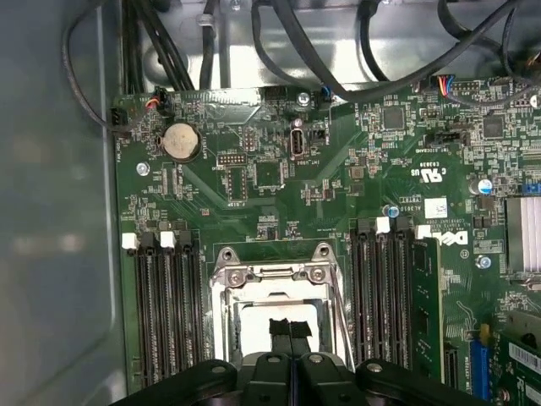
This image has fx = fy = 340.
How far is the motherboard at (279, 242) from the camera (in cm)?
18.9
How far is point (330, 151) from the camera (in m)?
0.197
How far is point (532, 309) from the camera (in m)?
0.196
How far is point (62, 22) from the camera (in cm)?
15.6
